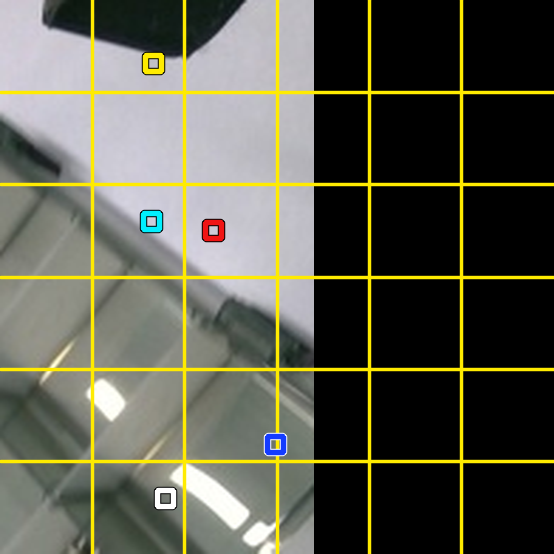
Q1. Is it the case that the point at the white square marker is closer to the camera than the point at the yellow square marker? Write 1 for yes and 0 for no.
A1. 1

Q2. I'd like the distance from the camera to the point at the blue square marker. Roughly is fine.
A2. That's 181 mm.

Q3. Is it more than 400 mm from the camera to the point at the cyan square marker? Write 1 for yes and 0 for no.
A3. 0

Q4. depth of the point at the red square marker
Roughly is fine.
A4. About 209 mm.

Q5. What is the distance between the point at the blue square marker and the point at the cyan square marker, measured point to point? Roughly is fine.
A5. Approximately 87 mm.

